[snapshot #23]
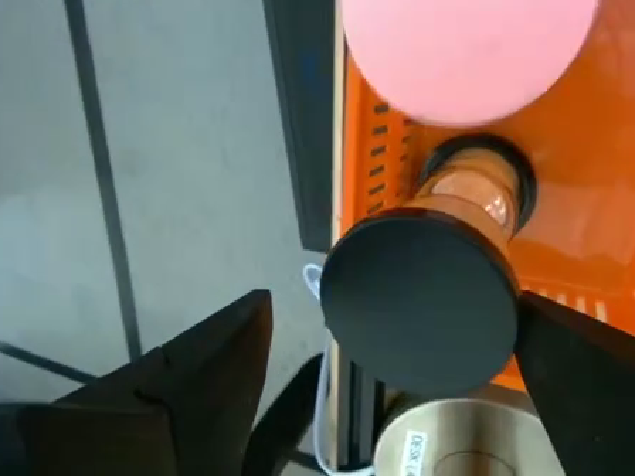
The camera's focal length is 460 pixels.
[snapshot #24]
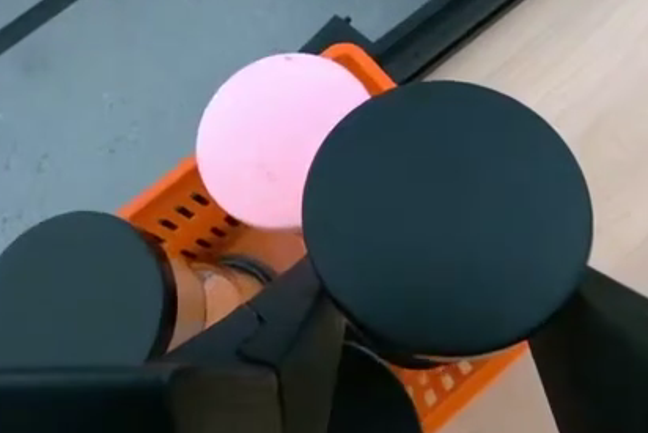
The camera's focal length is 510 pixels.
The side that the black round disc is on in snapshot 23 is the right.
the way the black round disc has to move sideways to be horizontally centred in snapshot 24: left.
